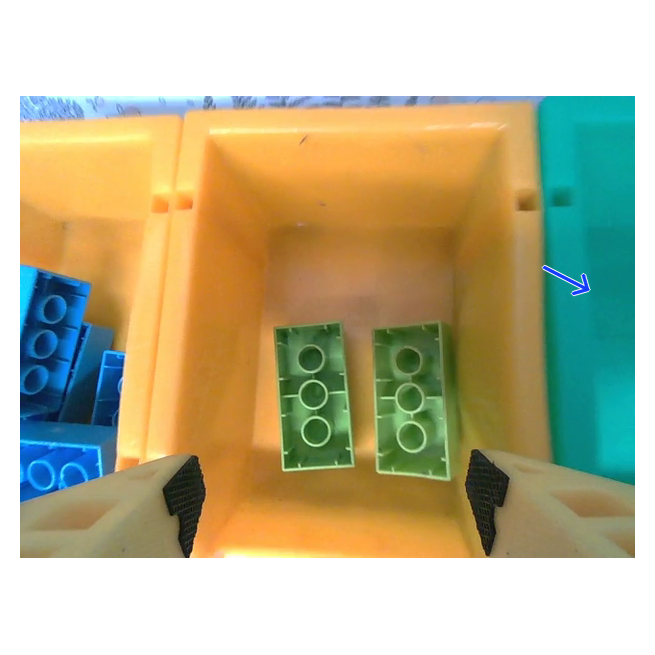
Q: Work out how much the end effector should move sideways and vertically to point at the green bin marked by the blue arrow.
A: right: 0.075 meters, then up: 0.035 meters
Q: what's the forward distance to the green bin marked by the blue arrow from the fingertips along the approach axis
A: 0.034 meters
